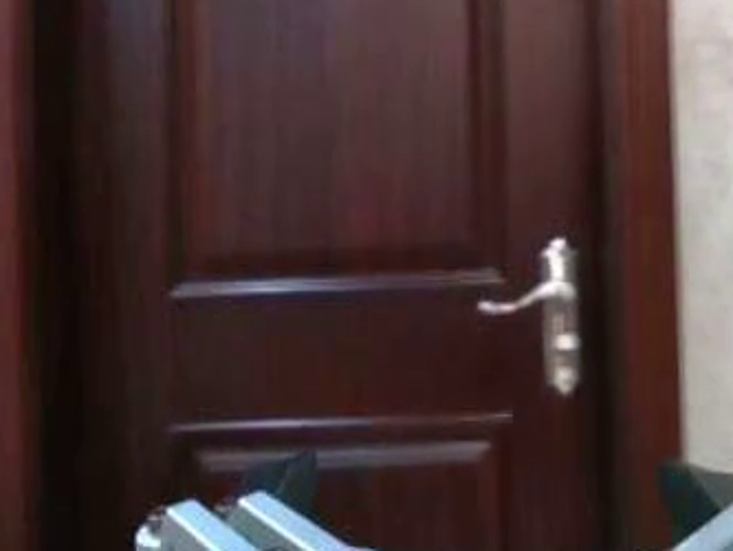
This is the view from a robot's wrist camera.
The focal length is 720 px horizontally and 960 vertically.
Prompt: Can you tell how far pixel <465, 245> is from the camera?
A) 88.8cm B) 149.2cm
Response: A

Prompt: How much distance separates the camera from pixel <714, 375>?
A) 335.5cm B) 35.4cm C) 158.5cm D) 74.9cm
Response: D

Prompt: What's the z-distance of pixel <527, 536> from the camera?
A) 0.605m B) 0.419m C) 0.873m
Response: C

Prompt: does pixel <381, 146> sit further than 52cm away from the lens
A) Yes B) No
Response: A

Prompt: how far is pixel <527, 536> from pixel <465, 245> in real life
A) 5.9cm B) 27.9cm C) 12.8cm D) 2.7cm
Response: B

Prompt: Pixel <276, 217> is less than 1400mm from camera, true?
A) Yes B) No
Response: A

